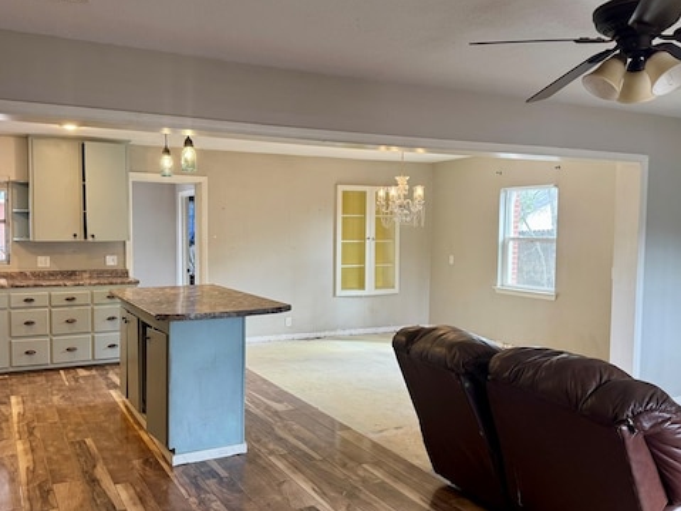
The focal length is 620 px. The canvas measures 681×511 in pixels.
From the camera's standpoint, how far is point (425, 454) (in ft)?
12.9

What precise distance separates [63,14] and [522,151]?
3.19 metres

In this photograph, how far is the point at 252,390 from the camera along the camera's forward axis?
212 inches

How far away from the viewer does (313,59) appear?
3.56 m

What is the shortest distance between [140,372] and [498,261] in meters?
4.75

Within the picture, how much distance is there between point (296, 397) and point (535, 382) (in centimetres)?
311

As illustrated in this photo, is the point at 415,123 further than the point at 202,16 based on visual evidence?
Yes

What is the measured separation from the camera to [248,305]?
379 cm

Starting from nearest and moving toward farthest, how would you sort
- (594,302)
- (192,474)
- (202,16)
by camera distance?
(202,16) → (192,474) → (594,302)

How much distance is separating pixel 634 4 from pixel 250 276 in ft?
19.7

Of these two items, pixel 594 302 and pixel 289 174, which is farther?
pixel 289 174

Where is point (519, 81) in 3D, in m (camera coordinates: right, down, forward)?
(1.17, -1.13, 4.10)

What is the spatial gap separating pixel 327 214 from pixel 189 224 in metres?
2.16

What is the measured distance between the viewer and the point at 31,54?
3.13 metres

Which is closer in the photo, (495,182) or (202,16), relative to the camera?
(202,16)

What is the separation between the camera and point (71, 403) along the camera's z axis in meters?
4.82

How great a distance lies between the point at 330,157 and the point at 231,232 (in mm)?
1689

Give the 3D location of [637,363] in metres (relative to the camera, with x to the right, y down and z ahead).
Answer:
(2.48, 0.90, 5.24)

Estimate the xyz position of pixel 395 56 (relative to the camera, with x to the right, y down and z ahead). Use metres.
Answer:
(0.31, -1.12, 3.52)

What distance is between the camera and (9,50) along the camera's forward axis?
308 cm

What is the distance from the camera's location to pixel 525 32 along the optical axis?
10.1 ft

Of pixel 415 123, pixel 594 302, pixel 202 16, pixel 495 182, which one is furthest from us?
pixel 495 182

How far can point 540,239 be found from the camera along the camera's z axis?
7.03 m
